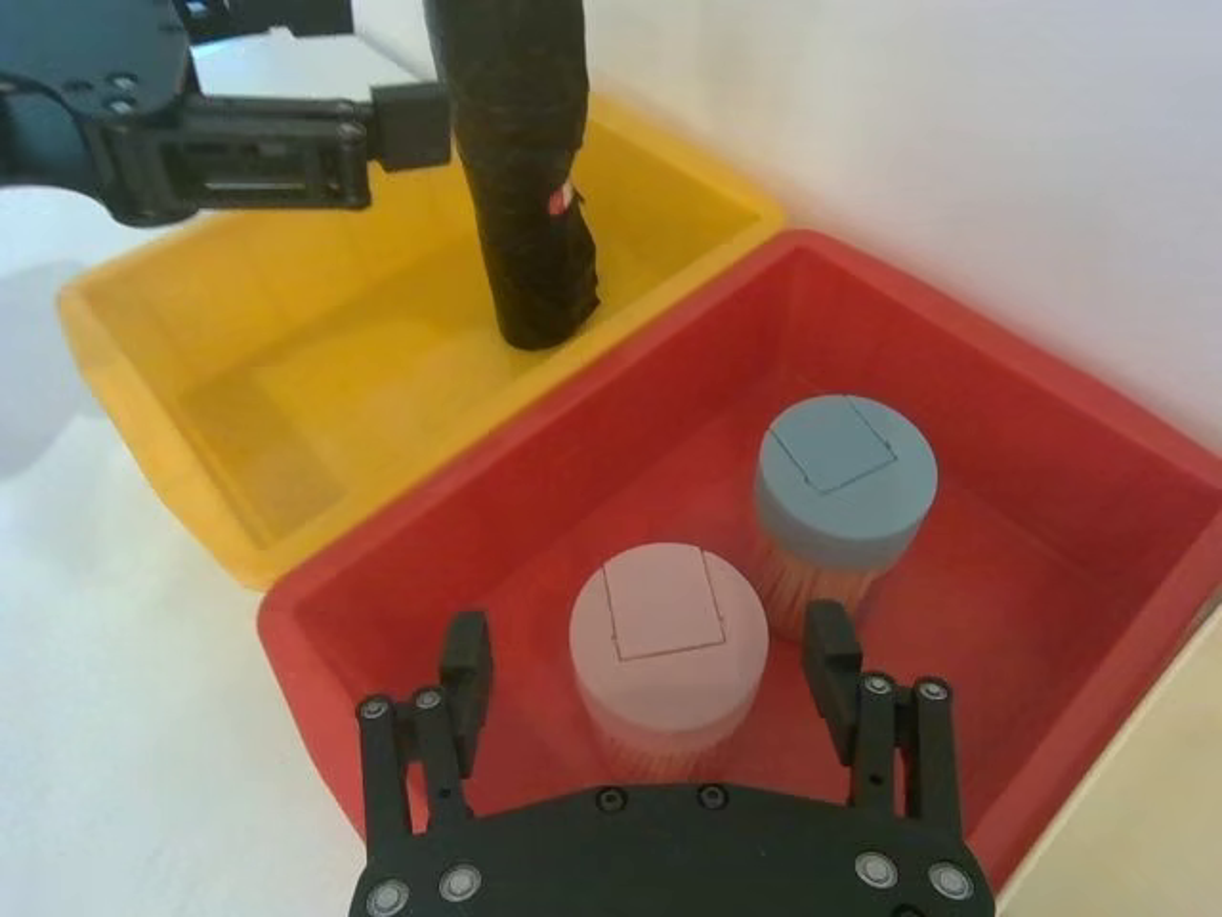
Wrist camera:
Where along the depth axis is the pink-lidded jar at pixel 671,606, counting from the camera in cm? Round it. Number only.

19

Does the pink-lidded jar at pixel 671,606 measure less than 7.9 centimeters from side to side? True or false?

True

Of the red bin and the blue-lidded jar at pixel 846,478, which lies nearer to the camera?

blue-lidded jar

